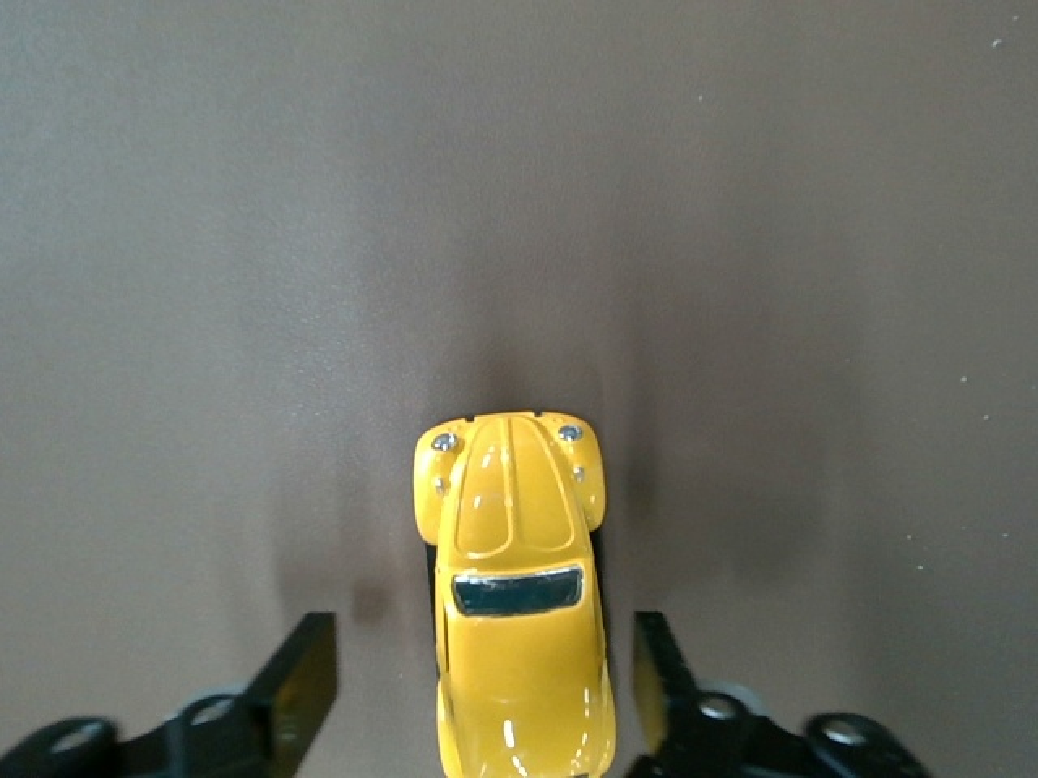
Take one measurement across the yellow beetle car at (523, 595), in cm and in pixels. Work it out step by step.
Real span ~ 3.9 cm
Edge pixels: (433, 600), (598, 592)
Apparent span = sqrt((598 - 433)**2 + (600 - 592)**2) = 165 px
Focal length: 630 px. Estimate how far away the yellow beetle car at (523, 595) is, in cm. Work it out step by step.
Depth = focal length * real span / apparent span = 630 * 3.9 / 165 = 14.9 cm
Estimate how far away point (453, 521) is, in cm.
14.7
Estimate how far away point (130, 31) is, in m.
0.15
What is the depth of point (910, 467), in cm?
17.7
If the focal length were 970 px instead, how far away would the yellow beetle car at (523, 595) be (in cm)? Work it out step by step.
Depth = focal length * real span / apparent span = 970 * 3.9 / 165 = 22.9 cm
